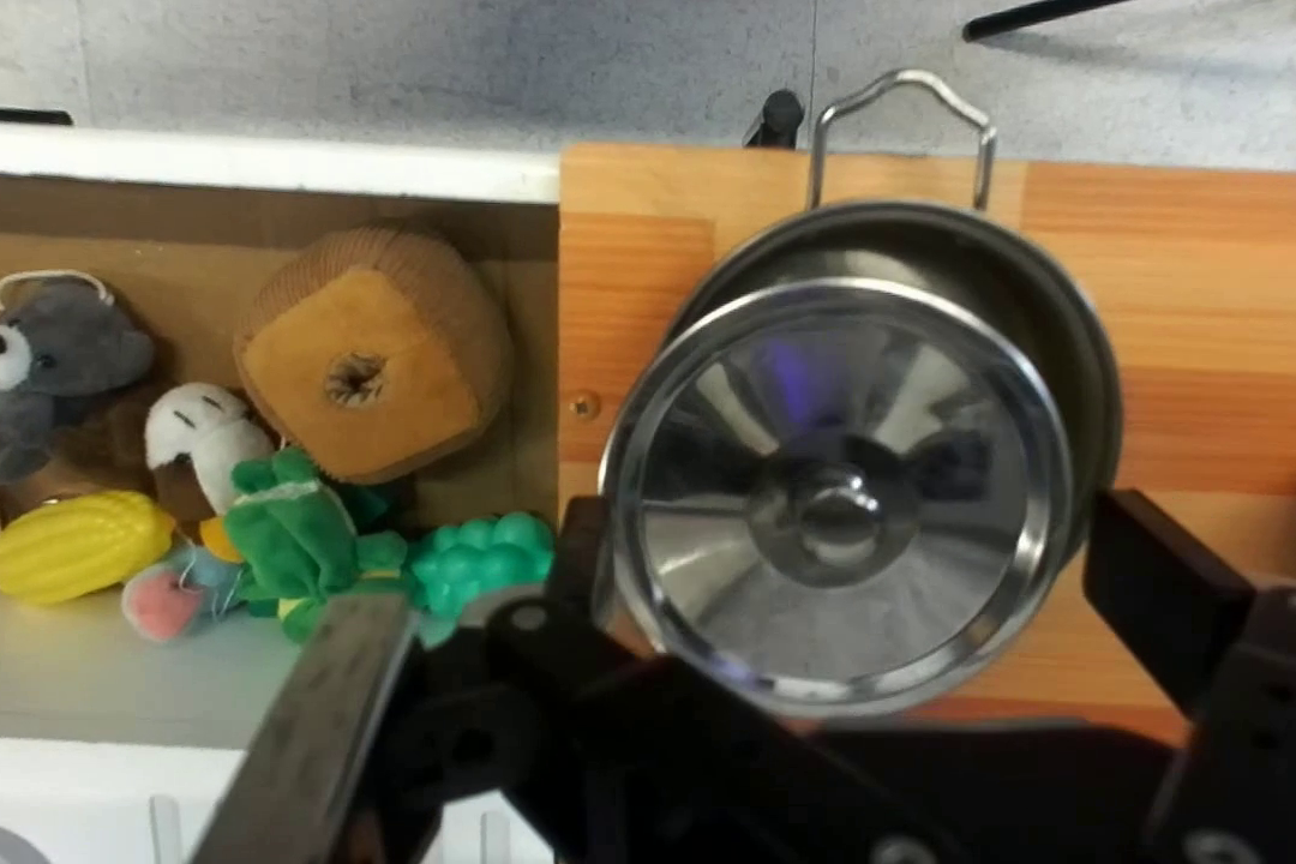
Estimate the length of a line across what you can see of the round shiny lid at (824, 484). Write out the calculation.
True size ≈ 9.7 cm
Edge pixels: (641, 378), (1033, 607)
Size in the image = √((1033 - 641)² + (607 - 378)²) = 454 px
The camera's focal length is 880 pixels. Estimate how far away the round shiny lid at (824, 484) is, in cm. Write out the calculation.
Depth = focal length × true size / size in the image = 880 × 9.7 / 454 = 18.8 cm
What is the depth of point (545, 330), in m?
0.30
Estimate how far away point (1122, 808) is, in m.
0.08
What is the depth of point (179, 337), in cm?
30.2
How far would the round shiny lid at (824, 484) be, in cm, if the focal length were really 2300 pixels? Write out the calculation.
Depth = focal length × true size / size in the image = 2300 × 9.7 / 454 = 49.1 cm
